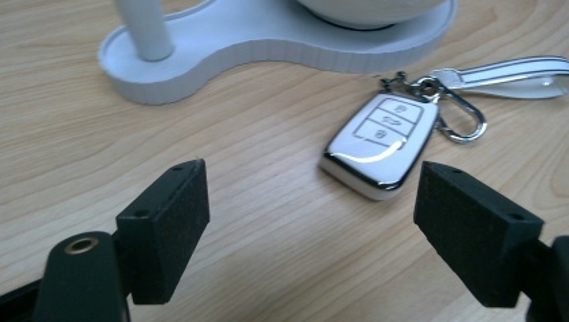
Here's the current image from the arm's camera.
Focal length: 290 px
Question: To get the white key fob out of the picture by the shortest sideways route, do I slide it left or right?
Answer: right

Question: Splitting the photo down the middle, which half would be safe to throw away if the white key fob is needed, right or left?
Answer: left

